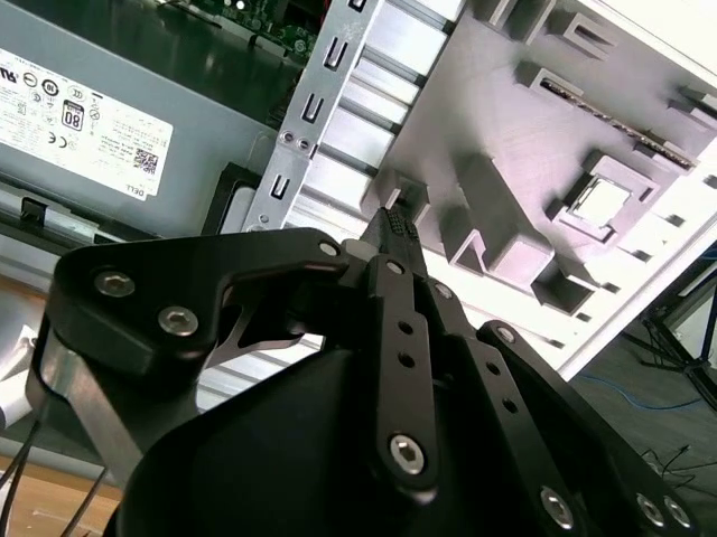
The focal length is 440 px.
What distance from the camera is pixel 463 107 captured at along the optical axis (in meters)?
0.333

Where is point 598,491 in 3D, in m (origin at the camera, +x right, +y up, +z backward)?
(0.046, -0.043, -0.083)

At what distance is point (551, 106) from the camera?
0.329m

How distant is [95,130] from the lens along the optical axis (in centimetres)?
19.7

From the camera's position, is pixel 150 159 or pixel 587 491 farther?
pixel 150 159

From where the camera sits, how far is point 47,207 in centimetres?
20.9

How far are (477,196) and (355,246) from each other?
0.679ft

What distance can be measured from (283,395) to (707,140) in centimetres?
40.4

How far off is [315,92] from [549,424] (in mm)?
140

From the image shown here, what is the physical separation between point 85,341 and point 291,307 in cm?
4.8

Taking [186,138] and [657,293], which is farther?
[657,293]

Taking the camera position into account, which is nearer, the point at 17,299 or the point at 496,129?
the point at 496,129

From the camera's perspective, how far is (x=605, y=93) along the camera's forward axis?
322 mm

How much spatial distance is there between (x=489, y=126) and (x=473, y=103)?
2.3cm

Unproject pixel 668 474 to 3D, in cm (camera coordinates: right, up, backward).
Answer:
(137.9, -92.9, -194.6)

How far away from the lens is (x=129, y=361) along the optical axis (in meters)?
0.070

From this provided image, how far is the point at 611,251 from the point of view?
0.395 metres

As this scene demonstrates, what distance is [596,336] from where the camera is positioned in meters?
0.453

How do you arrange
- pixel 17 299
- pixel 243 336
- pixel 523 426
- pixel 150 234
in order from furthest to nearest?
pixel 17 299 → pixel 150 234 → pixel 243 336 → pixel 523 426

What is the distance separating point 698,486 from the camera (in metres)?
1.985

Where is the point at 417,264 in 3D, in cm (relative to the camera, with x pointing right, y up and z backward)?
(1.8, 0.0, -13.5)

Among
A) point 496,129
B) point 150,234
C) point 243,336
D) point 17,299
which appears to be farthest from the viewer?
point 17,299

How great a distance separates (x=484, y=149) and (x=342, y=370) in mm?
304
